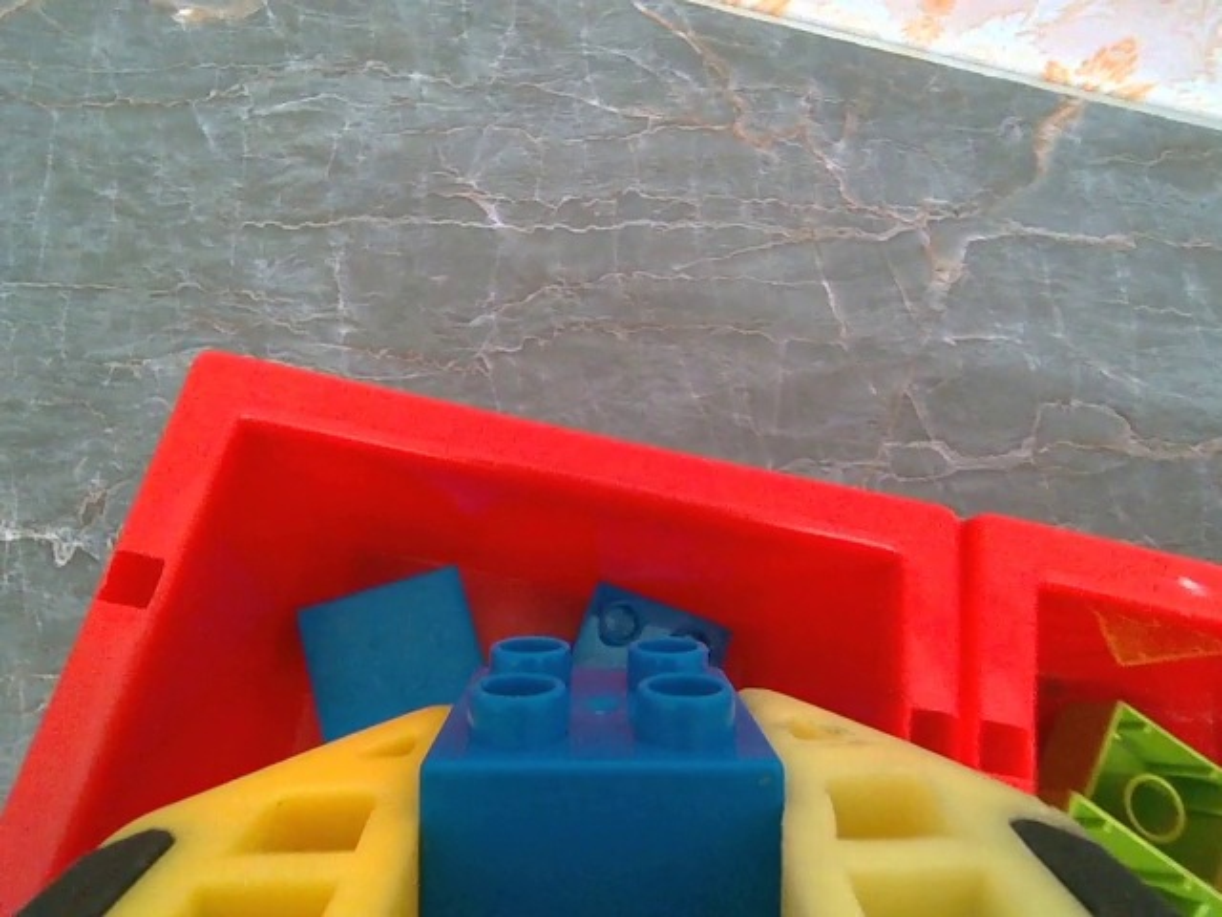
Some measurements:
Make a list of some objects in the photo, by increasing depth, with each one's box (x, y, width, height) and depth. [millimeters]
red plastic bin: [0, 353, 976, 562]; 116 mm
red plastic bin: [960, 516, 262, 273]; 124 mm
green toy brick: [1041, 703, 181, 183]; 162 mm

